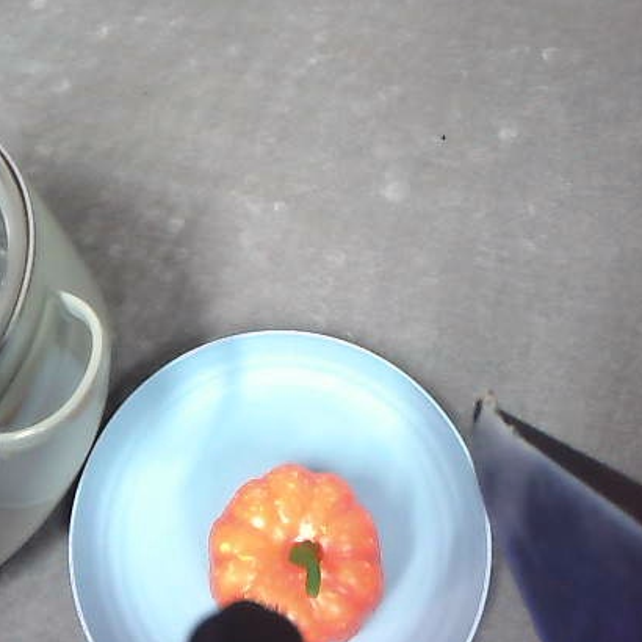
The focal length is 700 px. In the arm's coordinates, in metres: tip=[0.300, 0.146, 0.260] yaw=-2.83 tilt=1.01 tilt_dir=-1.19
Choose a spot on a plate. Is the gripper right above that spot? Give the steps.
Plate: pixel (176, 489)
Spot straight below the gripper: (279, 622)
Offset right in the picture ≈ -0.054 m
Offset up in the picture ≈ 0.073 m
Picture right, in the arm's axes = (cos(yaw), sin(yaw)) = (cos(-2.83), sin(-2.83)) = (-0.952, -0.307)
Picture up, in the arm's axes = (-sin(yaw), cos(yaw)) = (0.307, -0.952)
Move = offset right × picture right + offset up × picture up = -0.054 × (-0.952, -0.307) + 0.073 × (0.307, -0.952) = (0.074, -0.053) m
New position = tip + move = (0.300, 0.146) + (0.074, -0.053) = (0.374, 0.093) m
Distance to move = √(0.074² + (-0.053)²) = 0.091 m
Lined up (within 0.02 m)? 0.091 ≥ 0.02, so no
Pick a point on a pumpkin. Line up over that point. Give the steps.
Pumpkin: pixel (293, 555)
Spot straight below the gripper: (279, 622)
Offset right in the picture ≈ 0.007 m
Offset up in the picture ≈ 0.024 m
Picture right, in the arm's axes = (cos(yaw), sin(yaw)) = (cos(-2.83), sin(-2.83)) = (-0.952, -0.307)
Picture up, in the arm's axes = (-sin(yaw), cos(yaw)) = (0.307, -0.952)
Move = offset right × picture right + offset up × picture up = 0.007 × (-0.952, -0.307) + 0.024 × (0.307, -0.952) = (0.001, -0.025) m
New position = tip + move = (0.300, 0.146) + (0.001, -0.025) = (0.301, 0.121) m
Distance to move = √(0.001² + (-0.025)²) = 0.025 m
Lined up before moving (within 0.02 m)? 0.025 ≥ 0.02, so no
